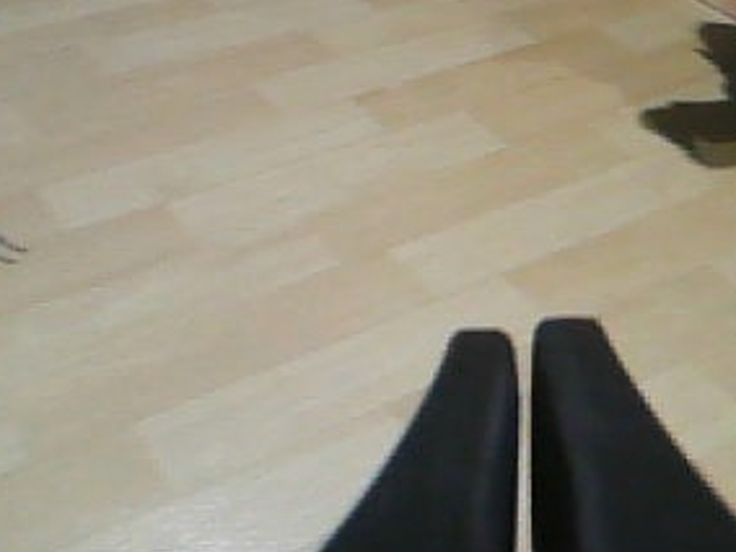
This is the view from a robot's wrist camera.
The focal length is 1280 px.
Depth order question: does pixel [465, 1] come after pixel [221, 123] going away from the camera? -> yep
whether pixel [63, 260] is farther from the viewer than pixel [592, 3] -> nope
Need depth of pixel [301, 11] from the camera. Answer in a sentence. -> The camera is 224 cm from pixel [301, 11].
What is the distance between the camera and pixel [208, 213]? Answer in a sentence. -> Its depth is about 175 cm.
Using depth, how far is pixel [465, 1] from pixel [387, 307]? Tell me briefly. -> Around 87 cm.
